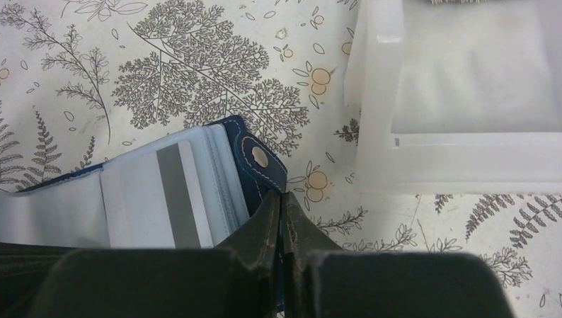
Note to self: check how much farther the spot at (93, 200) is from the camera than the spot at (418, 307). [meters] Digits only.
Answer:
0.134
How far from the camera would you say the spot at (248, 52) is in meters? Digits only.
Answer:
0.183
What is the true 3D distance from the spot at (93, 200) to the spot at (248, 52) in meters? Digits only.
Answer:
0.120
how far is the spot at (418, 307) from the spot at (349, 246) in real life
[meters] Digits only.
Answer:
0.128
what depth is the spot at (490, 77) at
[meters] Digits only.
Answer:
0.164
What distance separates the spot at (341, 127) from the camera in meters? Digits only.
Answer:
0.167
